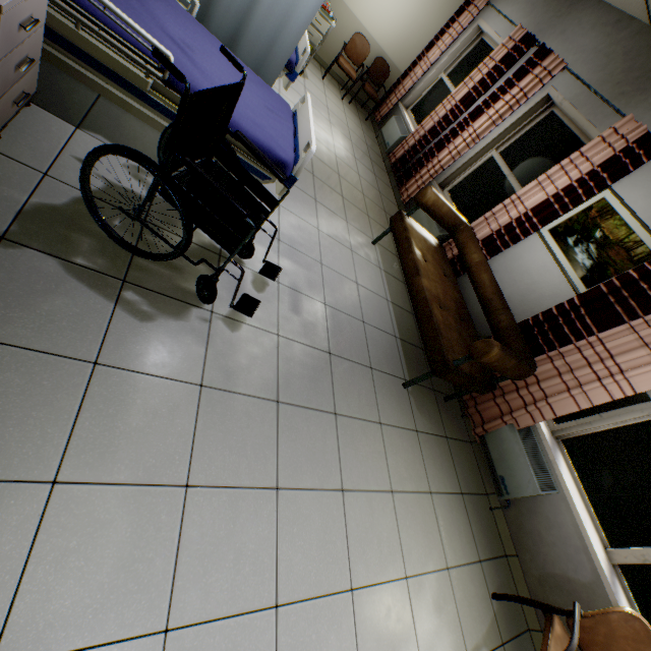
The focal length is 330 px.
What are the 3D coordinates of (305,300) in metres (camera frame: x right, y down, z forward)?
(-0.17, -0.21, 2.75)

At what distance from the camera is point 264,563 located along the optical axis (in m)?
1.59

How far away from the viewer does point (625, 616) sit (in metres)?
2.04

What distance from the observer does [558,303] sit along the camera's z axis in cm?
321

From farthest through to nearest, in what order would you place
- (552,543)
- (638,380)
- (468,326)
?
(468,326) > (552,543) > (638,380)

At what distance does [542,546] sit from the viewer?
2805mm

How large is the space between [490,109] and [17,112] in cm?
527

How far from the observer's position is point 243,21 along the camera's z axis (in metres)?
2.90

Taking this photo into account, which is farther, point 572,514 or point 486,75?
point 486,75

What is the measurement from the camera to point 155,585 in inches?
50.4

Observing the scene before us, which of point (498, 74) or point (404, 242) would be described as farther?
point (498, 74)

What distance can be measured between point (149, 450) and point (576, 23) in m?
6.56

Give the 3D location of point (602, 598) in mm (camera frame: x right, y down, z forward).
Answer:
(2084, 2053, 2447)

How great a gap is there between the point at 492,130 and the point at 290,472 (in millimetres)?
5256

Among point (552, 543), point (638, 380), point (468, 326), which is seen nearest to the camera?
point (638, 380)

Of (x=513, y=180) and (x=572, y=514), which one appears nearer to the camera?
(x=572, y=514)

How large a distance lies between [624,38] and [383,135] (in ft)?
12.1

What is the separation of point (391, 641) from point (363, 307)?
8.11 ft

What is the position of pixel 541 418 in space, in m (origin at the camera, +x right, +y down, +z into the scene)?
(1.99, 0.86, 3.00)

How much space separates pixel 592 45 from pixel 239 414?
574 cm

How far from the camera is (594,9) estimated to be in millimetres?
4039

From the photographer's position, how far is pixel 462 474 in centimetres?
312

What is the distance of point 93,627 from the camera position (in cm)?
112
